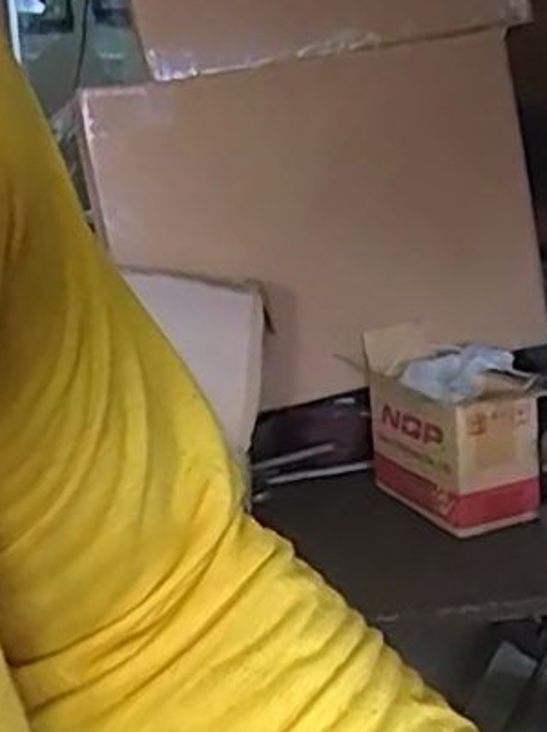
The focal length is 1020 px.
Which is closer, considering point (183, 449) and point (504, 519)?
point (183, 449)

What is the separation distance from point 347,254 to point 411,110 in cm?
23.7

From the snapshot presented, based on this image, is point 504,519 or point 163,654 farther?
point 504,519

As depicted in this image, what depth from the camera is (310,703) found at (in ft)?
1.064

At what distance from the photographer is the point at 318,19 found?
1.267 meters

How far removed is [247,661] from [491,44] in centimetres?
105.3

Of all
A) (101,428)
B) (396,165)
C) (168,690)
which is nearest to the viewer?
(101,428)

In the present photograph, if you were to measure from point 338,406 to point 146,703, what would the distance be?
104.3cm

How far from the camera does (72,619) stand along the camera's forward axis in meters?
0.321

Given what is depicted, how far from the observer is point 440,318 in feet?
4.609

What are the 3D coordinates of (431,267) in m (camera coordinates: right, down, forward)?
(0.220, -0.137, 1.396)

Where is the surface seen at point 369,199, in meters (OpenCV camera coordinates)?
(0.137, -0.236, 1.426)

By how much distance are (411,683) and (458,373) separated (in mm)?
850

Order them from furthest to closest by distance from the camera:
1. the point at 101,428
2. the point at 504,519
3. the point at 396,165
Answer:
the point at 396,165 → the point at 504,519 → the point at 101,428

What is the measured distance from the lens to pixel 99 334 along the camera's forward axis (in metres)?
0.292

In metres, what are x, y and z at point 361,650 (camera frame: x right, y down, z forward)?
(0.030, 0.095, 0.343)

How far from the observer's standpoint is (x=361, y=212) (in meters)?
1.440

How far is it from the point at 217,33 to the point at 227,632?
1038mm

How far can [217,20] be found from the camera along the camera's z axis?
1.251 metres

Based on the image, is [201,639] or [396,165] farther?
[396,165]

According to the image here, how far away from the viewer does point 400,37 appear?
4.247ft

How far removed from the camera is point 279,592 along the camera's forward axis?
34.4 centimetres

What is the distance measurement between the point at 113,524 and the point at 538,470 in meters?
0.871
